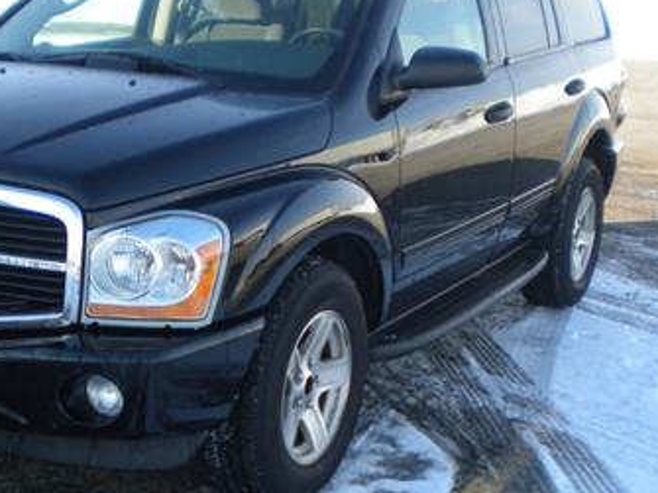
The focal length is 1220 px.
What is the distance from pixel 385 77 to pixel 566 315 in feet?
8.13

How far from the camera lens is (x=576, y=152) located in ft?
20.5

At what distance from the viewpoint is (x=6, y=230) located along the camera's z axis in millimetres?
3430

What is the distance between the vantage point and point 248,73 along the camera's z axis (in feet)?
14.2

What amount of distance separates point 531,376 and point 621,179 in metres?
5.25

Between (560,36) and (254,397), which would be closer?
(254,397)

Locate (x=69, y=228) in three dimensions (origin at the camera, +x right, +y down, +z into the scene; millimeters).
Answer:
(-718, -49, 3348)

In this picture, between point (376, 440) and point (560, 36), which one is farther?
point (560, 36)

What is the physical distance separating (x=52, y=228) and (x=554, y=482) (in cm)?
202

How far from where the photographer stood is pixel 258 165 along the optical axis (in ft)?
12.3

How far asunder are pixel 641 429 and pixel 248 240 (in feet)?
6.84

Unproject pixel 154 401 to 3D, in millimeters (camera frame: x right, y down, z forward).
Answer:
(-483, 428, 3362)

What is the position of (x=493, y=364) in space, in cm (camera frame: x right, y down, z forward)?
(74, 53, 557)

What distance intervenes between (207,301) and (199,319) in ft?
0.19

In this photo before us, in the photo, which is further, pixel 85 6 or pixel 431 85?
pixel 85 6

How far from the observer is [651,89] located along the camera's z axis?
683 inches

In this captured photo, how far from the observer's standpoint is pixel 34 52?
4.72 meters

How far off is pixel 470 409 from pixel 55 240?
2.19 meters

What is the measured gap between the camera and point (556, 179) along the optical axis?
238 inches

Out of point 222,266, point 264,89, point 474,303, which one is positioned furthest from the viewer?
point 474,303

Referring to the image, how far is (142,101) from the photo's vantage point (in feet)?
13.0

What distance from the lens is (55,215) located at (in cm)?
335

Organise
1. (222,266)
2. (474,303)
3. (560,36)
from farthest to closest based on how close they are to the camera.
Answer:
(560,36) → (474,303) → (222,266)
